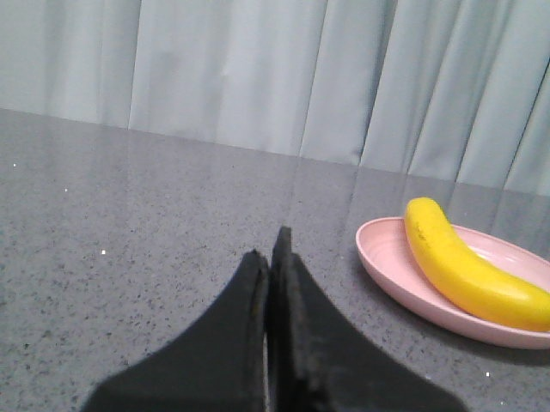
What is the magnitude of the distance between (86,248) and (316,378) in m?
0.326

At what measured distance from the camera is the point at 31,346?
232 mm

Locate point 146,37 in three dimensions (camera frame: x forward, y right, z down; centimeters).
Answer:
(71.2, -21.7, -25.1)

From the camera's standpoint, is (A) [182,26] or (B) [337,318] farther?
(A) [182,26]

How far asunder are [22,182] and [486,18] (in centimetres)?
74.0

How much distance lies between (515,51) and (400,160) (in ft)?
0.867

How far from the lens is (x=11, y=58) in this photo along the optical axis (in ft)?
2.359

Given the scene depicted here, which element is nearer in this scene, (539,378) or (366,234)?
(539,378)

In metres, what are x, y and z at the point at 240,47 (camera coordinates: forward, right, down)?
(0.725, -0.061, -0.239)

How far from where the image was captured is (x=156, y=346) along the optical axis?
9.80 inches

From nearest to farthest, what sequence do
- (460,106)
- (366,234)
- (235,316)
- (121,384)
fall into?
(121,384), (235,316), (366,234), (460,106)

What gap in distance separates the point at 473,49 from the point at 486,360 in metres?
0.605

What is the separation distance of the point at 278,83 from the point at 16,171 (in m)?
0.429

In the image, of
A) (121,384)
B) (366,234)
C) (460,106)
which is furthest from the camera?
(460,106)

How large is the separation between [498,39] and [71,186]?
0.719 metres

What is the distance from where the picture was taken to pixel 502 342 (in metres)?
0.288

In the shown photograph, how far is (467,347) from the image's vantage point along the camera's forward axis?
299mm

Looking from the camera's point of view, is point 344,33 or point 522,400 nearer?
point 522,400

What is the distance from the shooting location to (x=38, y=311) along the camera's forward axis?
0.261 metres

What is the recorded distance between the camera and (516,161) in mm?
798

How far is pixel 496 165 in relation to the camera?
79.9cm

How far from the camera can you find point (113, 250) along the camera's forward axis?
34.6 cm

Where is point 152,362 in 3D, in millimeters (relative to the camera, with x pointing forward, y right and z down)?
(60, -17, 25)
